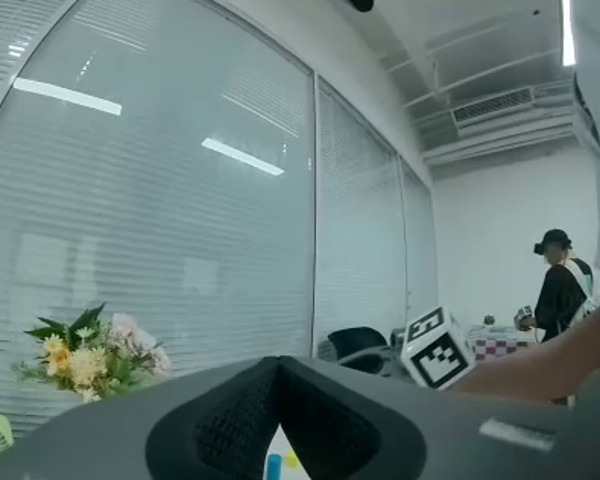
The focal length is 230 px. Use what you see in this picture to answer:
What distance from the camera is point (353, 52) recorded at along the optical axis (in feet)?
5.299

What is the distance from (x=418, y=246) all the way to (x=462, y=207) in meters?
1.118

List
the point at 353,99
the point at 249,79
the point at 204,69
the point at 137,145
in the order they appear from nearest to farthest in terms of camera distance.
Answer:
1. the point at 137,145
2. the point at 204,69
3. the point at 249,79
4. the point at 353,99

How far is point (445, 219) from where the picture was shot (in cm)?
252.0

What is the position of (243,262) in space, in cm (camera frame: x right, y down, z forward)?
(-17.4, 6.8, 69.3)

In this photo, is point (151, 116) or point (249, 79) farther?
point (249, 79)

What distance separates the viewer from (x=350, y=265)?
1100 mm

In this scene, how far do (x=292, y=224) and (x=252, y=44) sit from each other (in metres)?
0.836

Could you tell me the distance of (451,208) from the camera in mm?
2513

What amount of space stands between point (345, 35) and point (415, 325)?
228.7cm

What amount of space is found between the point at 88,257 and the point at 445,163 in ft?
11.278

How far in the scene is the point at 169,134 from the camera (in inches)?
22.15

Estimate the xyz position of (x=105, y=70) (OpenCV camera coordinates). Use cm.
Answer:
(-53.0, -48.2, 42.6)

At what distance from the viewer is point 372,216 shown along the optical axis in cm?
134.7

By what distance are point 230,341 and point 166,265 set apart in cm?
28.9

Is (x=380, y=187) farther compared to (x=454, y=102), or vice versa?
(x=454, y=102)

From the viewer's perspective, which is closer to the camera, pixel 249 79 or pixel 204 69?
pixel 204 69

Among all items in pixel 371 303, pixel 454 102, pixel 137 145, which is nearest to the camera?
pixel 137 145

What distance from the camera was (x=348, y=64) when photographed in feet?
4.918

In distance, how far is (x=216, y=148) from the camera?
66.9cm

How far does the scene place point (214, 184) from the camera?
0.653m

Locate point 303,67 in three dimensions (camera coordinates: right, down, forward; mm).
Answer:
(29, -930, 1075)

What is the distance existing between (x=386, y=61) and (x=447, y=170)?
1.515m
